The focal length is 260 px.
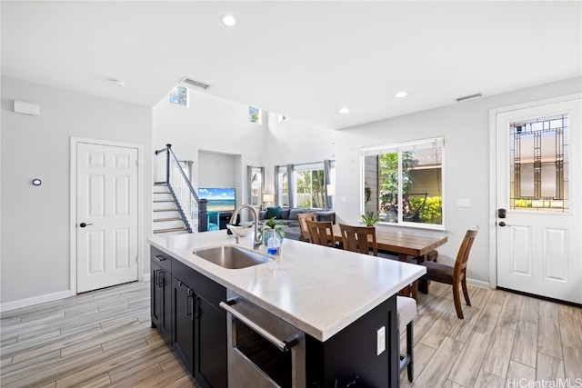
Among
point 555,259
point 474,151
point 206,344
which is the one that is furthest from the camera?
point 474,151

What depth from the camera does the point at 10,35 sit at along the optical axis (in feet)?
7.06

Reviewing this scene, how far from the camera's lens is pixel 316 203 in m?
7.34

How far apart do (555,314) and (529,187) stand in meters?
1.47

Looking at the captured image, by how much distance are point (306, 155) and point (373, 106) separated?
361 centimetres

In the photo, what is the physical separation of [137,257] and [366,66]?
396cm

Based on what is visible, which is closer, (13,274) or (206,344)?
(206,344)

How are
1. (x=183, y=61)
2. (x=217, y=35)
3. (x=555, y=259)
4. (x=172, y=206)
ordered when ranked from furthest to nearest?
(x=172, y=206), (x=555, y=259), (x=183, y=61), (x=217, y=35)

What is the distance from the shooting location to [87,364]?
199 cm

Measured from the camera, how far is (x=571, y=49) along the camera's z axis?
7.75ft

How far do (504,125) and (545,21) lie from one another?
66.2 inches

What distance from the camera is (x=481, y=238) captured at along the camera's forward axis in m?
3.57

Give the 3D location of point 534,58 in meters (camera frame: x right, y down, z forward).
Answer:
(2.39, -1.33, 2.52)

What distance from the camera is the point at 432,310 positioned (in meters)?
2.84

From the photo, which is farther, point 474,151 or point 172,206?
point 172,206

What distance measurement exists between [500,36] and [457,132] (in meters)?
1.79

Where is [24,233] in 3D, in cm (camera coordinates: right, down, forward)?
(-311, 47, 300)

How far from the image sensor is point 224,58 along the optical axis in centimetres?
252

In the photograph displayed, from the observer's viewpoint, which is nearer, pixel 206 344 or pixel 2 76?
pixel 206 344

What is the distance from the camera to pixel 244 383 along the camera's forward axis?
1251mm

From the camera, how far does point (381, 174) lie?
4781 mm

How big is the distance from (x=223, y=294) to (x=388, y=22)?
226 cm

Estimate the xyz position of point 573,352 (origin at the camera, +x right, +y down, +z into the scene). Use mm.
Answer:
(2279, 1277, 2072)
